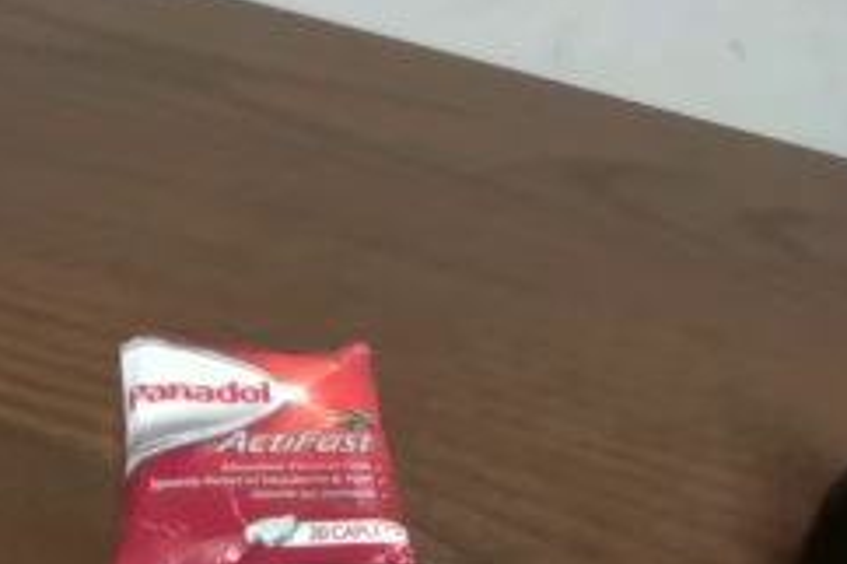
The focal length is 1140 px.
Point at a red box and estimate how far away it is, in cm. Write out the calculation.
Pixel: (264, 558)
Edge pixels: (124, 504), (397, 504)
Span in pixels = 397 − 124 = 273 px
Actual span ≈ 6.4 cm
Distance = focal length × actual span ÷ span in pixels = 1140 × 6.4 ÷ 273 = 26.7 cm
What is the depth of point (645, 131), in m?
0.588
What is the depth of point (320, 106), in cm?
53.6
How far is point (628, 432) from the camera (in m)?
0.385
